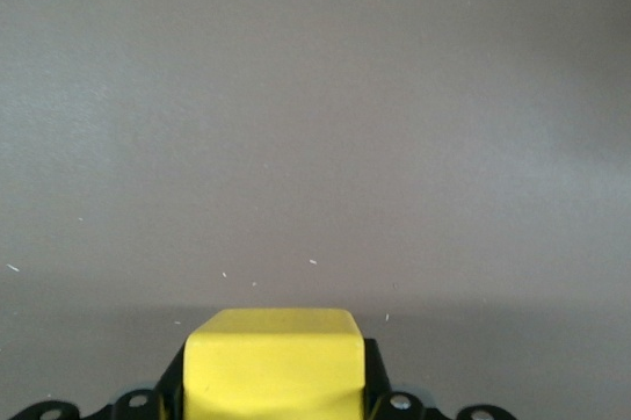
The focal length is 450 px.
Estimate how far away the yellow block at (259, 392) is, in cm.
11.8
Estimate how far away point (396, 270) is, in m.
0.24
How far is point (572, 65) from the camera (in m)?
0.25
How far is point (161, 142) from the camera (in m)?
0.24
